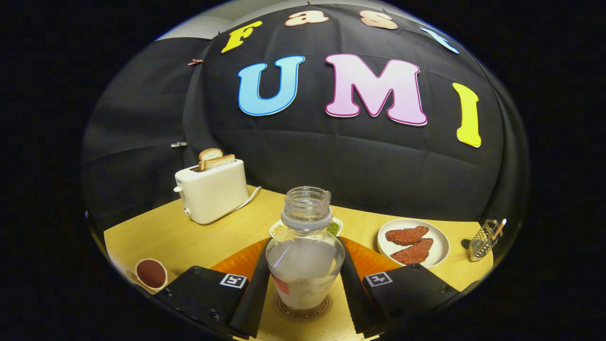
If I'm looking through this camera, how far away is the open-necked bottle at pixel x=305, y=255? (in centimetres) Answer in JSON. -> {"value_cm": 9.3}
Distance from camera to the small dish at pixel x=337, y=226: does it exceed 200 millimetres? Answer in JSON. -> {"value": true}
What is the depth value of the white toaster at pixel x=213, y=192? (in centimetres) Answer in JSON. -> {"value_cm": 39.1}
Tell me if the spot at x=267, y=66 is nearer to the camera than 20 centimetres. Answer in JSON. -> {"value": false}
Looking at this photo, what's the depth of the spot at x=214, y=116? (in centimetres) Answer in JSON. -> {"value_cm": 69.5}
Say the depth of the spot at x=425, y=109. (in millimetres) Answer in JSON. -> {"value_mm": 347}
